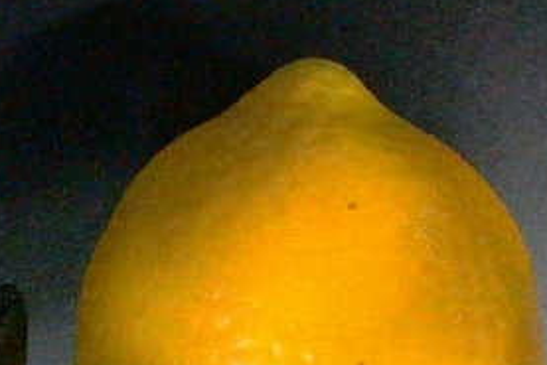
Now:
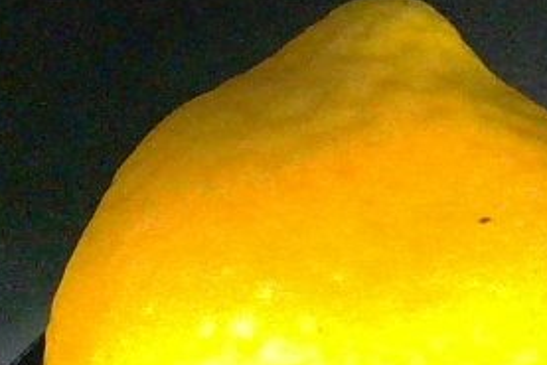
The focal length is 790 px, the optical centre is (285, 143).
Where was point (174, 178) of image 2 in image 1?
moved
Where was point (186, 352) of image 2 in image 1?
moved
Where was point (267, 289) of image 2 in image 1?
moved
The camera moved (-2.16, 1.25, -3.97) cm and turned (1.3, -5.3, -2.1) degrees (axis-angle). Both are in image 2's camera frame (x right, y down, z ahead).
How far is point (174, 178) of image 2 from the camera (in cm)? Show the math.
In image 1: it moved, so can't triangulate
Depth ≈ 6.8 cm
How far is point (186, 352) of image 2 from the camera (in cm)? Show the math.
In image 1: it moved, so can't triangulate
Depth ≈ 6.0 cm
